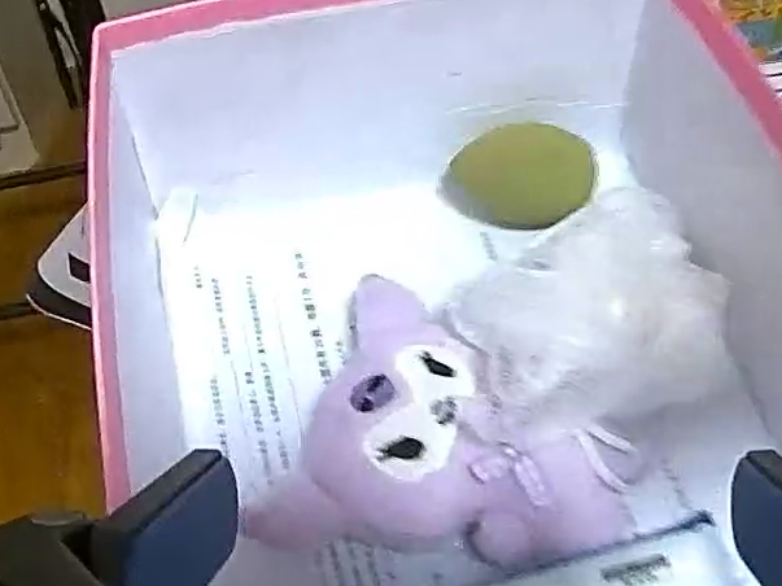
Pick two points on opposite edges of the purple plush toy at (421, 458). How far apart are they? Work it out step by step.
True size ≈ 9.8 cm
Endpoints: (317, 406), (599, 547)
Size in the image = √((599 − 317)² + (547 − 406)²) = 315 px
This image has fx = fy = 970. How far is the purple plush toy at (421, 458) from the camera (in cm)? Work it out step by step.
Distance from the camera = focal length × true size / size in the image = 970 × 9.8 / 315 = 30.2 cm
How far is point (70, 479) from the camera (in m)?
1.014
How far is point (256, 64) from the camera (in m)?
0.331
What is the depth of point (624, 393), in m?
0.290
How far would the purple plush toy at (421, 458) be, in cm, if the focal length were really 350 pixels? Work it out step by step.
Distance from the camera = focal length × true size / size in the image = 350 × 9.8 / 315 = 10.9 cm
